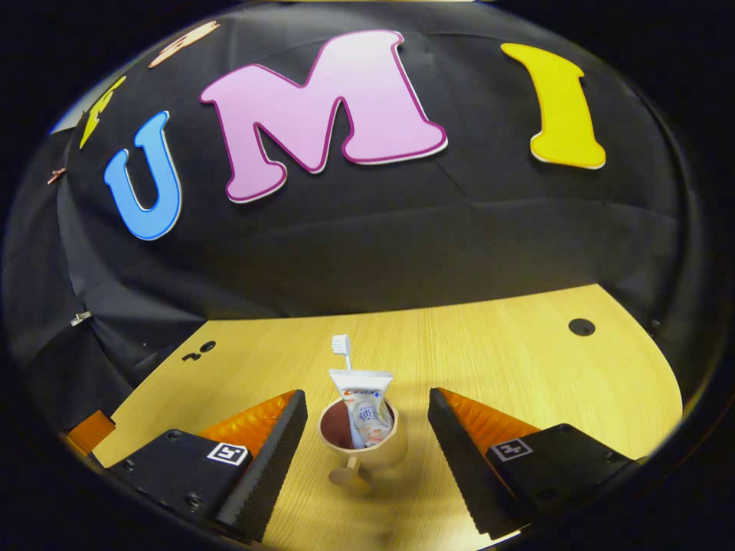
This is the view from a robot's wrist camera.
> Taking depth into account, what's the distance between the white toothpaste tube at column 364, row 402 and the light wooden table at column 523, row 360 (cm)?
26.9
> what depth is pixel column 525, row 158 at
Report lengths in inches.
11.4
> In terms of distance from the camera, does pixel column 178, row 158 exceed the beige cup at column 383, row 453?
Yes.
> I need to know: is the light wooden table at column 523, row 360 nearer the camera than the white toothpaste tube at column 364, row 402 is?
No.
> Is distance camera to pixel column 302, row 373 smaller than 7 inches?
No.
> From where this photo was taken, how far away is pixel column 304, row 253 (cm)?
44.6
